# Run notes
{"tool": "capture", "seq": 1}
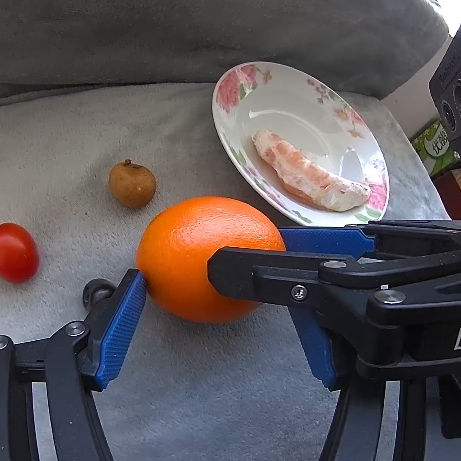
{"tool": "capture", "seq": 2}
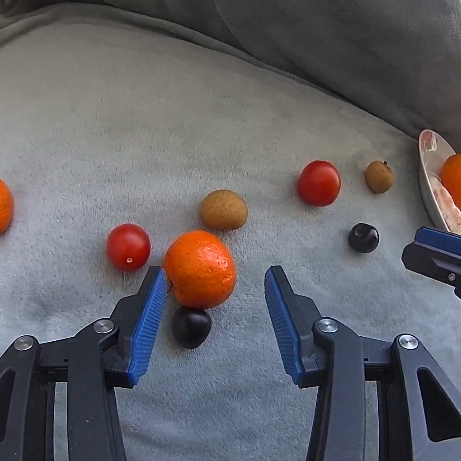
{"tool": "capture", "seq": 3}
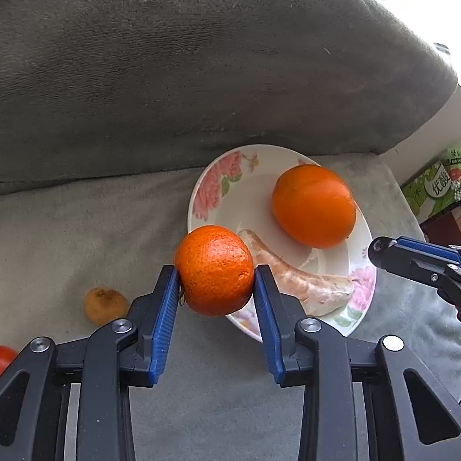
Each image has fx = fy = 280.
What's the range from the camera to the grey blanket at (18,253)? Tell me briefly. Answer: Depth: 16.1 cm.
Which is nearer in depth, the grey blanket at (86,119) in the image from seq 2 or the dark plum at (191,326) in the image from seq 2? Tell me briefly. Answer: The dark plum, I think.
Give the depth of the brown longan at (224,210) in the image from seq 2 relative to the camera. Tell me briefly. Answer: Approximately 16.0 cm.
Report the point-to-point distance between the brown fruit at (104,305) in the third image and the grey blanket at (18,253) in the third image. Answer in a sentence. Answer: My estimate is 8.1 cm.
